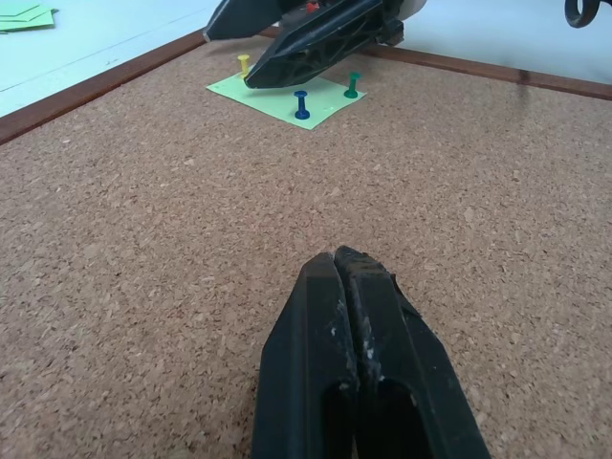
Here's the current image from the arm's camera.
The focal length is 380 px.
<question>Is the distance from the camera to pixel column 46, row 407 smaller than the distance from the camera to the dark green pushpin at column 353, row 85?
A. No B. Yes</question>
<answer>B</answer>
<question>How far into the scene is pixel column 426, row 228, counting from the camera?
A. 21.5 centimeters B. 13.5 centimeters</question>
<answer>B</answer>
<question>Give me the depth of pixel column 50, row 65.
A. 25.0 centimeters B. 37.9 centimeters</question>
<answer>A</answer>
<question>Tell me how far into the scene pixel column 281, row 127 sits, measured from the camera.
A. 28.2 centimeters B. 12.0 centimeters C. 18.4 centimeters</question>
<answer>C</answer>
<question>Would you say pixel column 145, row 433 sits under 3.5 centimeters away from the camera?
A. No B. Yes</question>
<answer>A</answer>
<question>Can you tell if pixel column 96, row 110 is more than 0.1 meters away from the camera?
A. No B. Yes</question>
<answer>B</answer>
